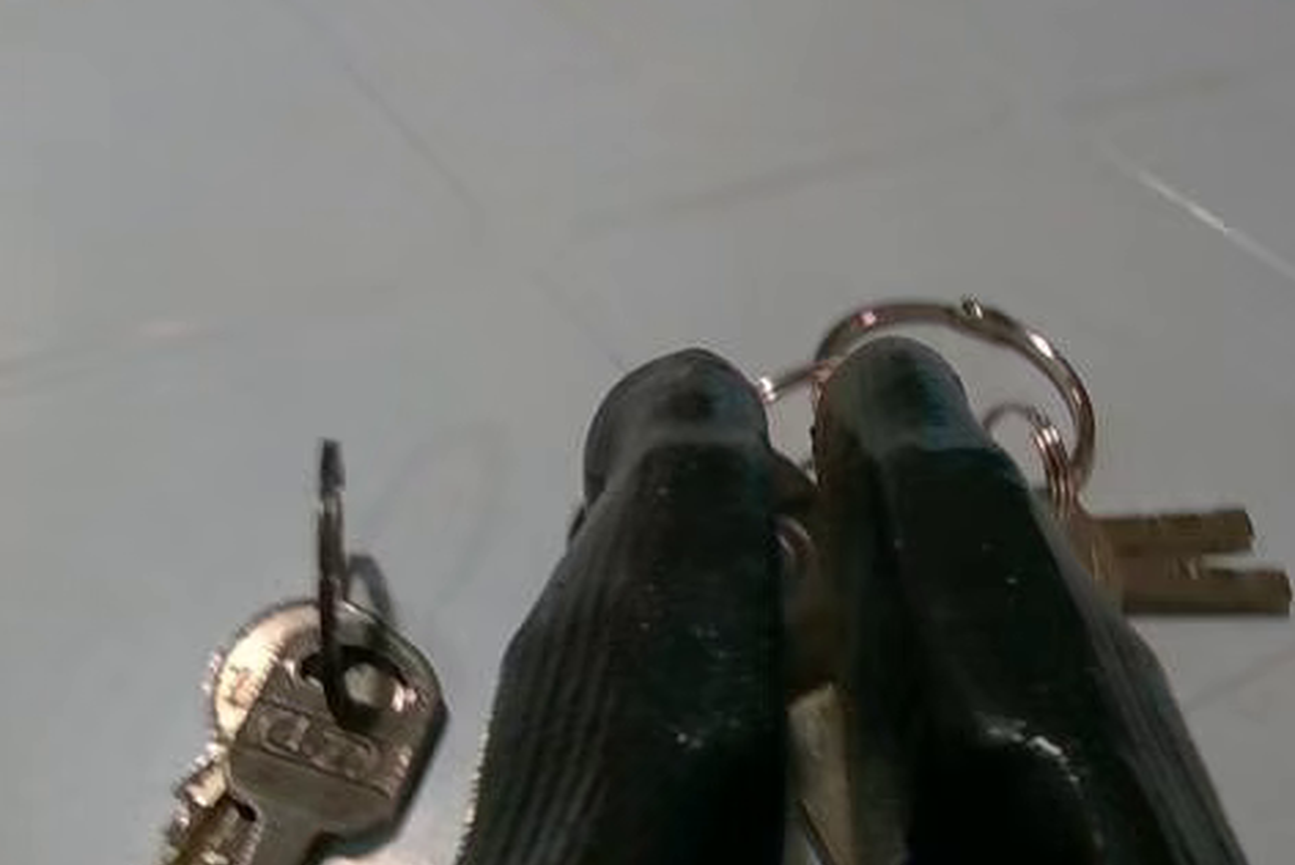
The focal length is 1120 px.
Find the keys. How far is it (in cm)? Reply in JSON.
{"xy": [300, 731], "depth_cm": 11.3}
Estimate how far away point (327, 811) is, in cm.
10.8
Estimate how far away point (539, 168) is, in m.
0.190
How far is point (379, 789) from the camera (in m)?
0.110
